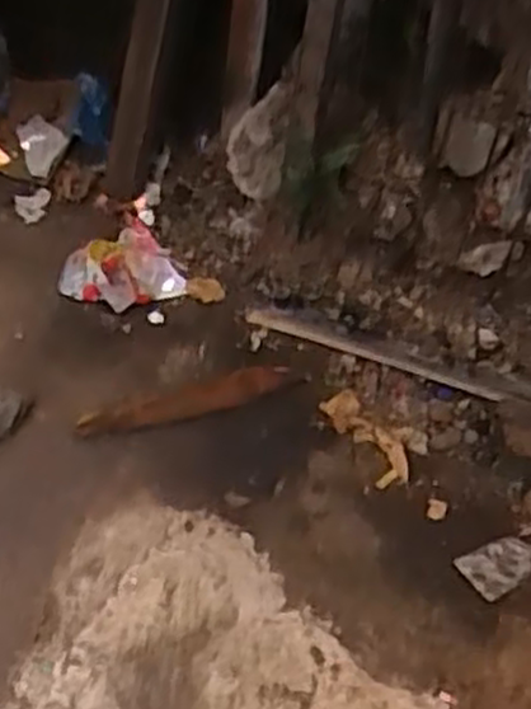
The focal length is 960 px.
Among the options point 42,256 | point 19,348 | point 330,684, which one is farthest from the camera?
point 42,256

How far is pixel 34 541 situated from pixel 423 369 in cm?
72.7

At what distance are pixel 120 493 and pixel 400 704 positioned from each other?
0.542m

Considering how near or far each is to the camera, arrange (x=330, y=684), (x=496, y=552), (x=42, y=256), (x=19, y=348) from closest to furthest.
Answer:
(x=330, y=684) < (x=496, y=552) < (x=19, y=348) < (x=42, y=256)

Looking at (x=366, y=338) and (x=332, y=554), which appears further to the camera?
(x=366, y=338)

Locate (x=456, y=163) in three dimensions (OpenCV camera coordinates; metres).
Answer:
(0.327, -0.329, 1.714)

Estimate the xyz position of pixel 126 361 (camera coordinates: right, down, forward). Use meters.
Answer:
(-0.253, 0.013, 1.726)

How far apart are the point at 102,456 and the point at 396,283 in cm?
62.6

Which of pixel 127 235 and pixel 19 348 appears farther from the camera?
pixel 127 235

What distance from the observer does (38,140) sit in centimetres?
208.1

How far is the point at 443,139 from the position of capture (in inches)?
66.78

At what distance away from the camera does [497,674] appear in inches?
56.17

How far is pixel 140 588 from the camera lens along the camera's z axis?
1.451m

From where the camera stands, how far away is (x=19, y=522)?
4.905ft

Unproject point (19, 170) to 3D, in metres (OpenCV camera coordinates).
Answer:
(-0.519, -0.386, 2.007)

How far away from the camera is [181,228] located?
197.4cm

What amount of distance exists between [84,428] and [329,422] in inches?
16.61

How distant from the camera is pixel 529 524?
5.133 ft

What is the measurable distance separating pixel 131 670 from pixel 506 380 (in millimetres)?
803

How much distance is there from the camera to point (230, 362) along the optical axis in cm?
171.9

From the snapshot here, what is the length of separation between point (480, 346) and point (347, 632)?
59.5 centimetres

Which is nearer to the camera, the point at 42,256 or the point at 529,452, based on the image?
the point at 529,452

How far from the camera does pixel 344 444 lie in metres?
1.647
